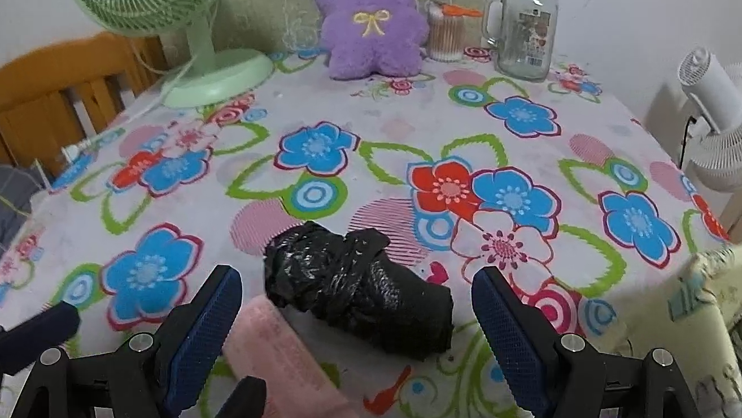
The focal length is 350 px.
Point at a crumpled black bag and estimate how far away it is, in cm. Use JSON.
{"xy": [358, 294], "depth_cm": 16.3}
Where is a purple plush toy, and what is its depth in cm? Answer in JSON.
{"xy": [370, 12], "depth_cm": 39.2}
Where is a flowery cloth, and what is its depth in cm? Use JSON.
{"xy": [313, 153], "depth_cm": 30.8}
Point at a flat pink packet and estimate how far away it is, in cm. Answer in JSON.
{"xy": [290, 374], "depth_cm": 14.8}
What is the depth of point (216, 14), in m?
0.512
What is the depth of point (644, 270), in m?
0.178
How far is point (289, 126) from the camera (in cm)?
34.8
